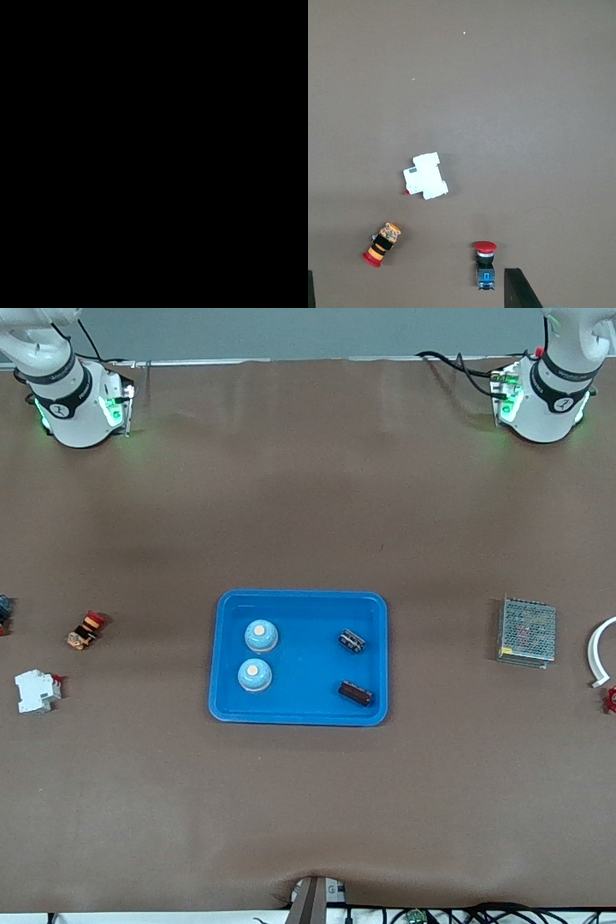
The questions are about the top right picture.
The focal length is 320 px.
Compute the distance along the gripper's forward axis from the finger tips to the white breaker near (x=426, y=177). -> About 40.0 cm along the axis.
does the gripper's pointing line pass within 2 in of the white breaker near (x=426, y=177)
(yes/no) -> Yes
